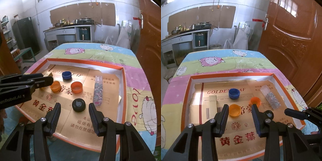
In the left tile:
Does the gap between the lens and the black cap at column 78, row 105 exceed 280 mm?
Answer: No.
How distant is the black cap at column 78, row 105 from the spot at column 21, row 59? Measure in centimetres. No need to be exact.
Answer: About 220 cm.
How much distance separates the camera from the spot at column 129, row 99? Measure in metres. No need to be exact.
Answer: About 0.17 m.
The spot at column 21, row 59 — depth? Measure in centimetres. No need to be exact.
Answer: About 155 cm.
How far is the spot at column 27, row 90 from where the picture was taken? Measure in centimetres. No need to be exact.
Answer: About 7 cm.
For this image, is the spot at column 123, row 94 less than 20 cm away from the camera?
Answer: Yes.
